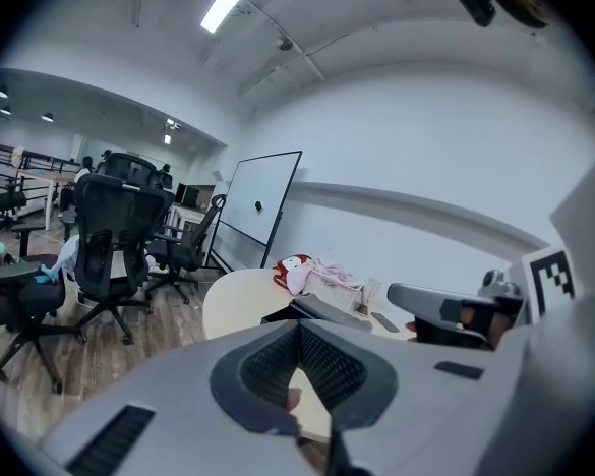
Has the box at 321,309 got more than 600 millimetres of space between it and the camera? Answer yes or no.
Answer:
no
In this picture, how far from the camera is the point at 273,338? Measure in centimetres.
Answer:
8.0
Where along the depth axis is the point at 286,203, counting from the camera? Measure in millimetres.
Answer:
1615
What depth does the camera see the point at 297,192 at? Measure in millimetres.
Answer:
1550
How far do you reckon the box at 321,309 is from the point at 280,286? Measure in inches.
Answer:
13.2
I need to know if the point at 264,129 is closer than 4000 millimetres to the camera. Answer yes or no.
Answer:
yes
